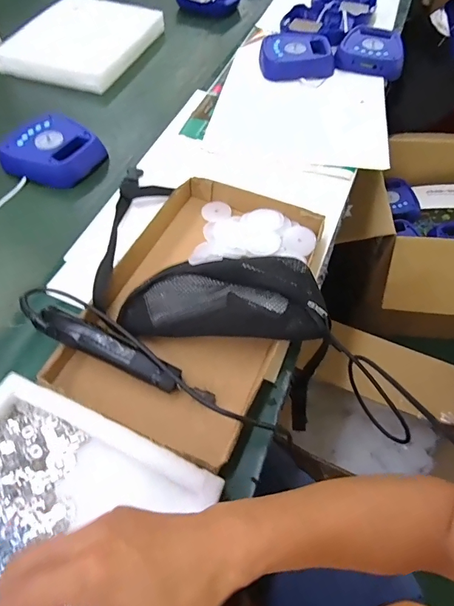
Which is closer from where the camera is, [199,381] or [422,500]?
[422,500]

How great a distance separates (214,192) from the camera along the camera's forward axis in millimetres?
673

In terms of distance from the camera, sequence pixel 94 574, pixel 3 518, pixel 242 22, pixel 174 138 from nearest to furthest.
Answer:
pixel 94 574, pixel 3 518, pixel 174 138, pixel 242 22

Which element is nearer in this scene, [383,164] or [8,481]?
[8,481]

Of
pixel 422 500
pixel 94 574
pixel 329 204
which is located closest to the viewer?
pixel 94 574

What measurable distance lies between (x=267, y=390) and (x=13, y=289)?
1.555 ft

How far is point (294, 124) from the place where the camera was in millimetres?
828

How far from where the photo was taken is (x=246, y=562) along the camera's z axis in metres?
0.272

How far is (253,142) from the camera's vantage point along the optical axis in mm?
793

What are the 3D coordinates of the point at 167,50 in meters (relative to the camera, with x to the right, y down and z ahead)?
(-0.160, -0.675, 1.036)

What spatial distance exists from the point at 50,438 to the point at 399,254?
2.944ft

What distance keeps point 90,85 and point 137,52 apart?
176mm

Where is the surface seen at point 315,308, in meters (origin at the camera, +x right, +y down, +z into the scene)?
(0.112, 0.007, 0.490)

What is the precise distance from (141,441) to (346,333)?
28.45 inches

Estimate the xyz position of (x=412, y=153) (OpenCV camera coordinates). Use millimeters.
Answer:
(614, -496, 1282)

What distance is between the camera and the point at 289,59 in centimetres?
87.6

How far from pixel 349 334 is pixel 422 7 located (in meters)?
1.921

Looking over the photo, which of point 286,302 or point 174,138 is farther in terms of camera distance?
point 174,138

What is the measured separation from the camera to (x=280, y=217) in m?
0.632

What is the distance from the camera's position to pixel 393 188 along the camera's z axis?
1.219 metres

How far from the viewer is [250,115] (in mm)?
834

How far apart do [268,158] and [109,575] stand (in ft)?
2.356

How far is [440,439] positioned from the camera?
95.7 centimetres
